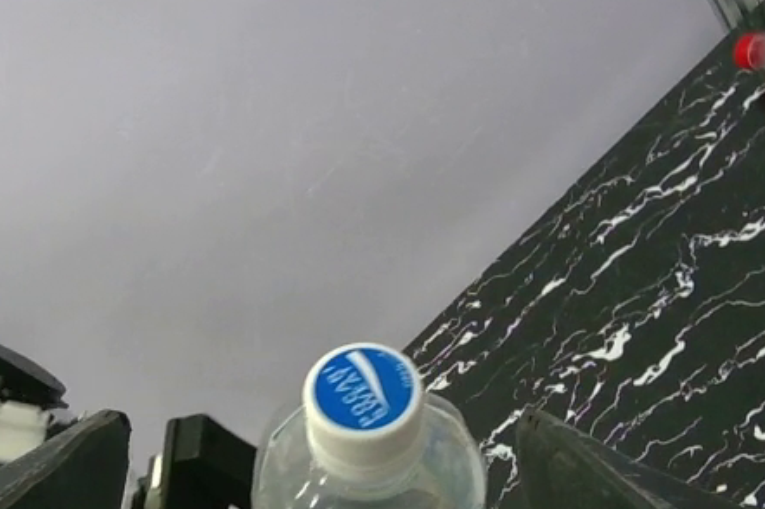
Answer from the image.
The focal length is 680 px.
> The blue-white-labelled bottle or the red cap: which one is nearer the camera? Answer in a sentence.
It's the blue-white-labelled bottle.
> camera to the blue-white label @ (367, 385) distance pls
Answer in a sentence.
I'd say 166 mm.
> I'd like to know the width of the blue-white label @ (367, 385). Answer in a sentence.
It's about 24 mm across.
